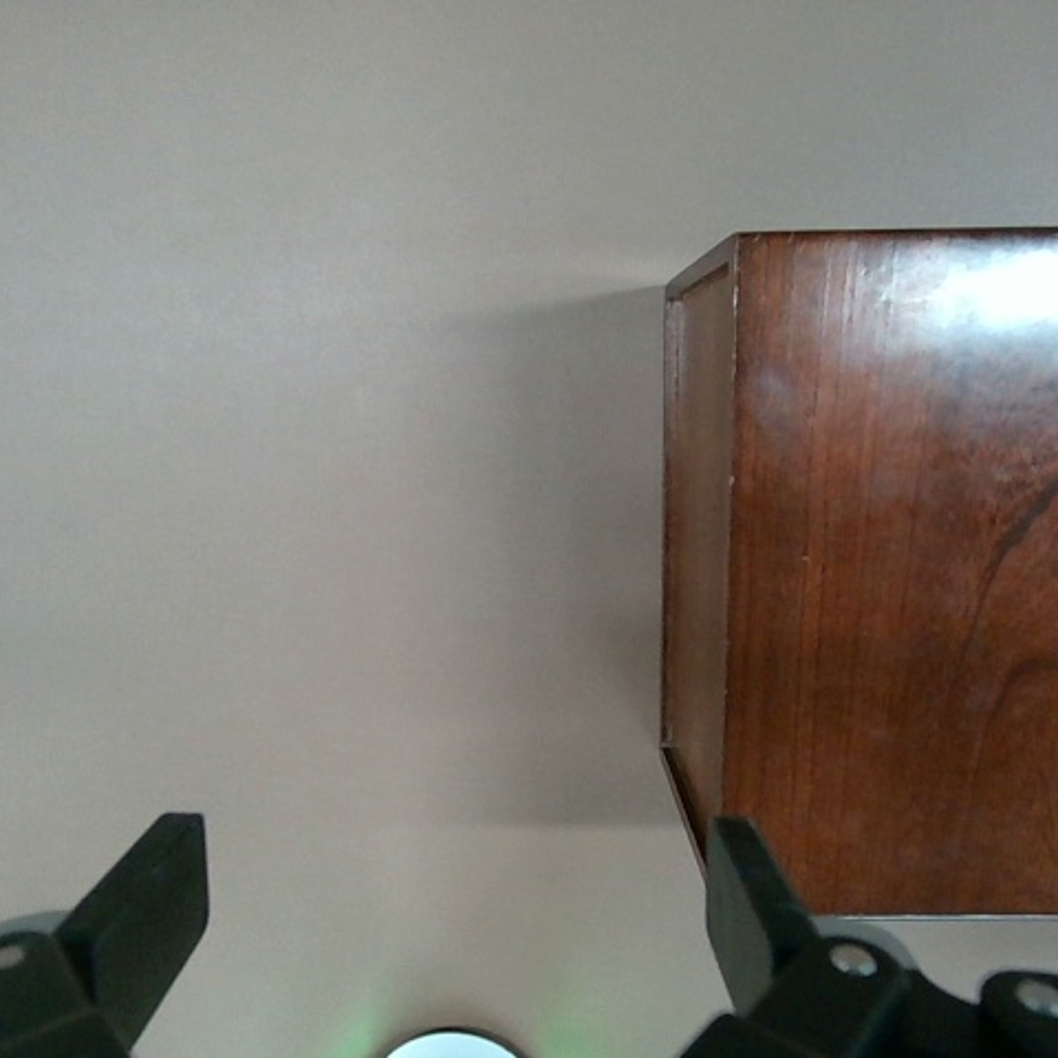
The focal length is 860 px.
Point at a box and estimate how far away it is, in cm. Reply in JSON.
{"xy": [946, 574], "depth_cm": 40.6}
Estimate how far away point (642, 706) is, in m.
0.640
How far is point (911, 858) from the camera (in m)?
0.431
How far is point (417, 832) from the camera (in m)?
0.664
